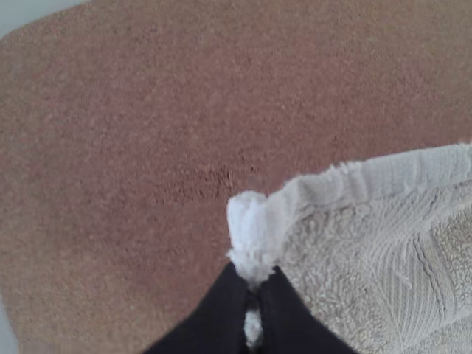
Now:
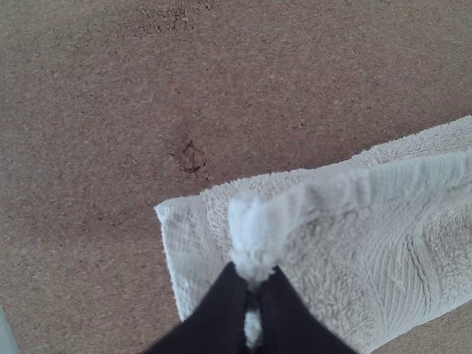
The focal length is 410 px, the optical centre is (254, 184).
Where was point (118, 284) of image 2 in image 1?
out of view
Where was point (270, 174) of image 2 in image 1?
hidden
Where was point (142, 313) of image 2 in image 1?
out of view
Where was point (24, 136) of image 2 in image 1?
[67, 296]
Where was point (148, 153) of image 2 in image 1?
hidden
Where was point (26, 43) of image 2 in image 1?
[51, 193]
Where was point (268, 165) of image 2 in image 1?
hidden
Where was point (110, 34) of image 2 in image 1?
[147, 196]
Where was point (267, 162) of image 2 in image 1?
hidden
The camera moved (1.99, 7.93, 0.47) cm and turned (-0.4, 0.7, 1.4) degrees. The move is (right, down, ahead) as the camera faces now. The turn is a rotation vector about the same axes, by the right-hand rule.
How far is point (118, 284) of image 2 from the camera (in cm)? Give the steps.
Match in image 1: out of view, so can't triangulate
Estimated depth ≈ 17.1 cm
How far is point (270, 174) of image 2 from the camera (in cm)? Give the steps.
Match in image 1: hidden, so can't triangulate
Estimated depth ≈ 18.3 cm
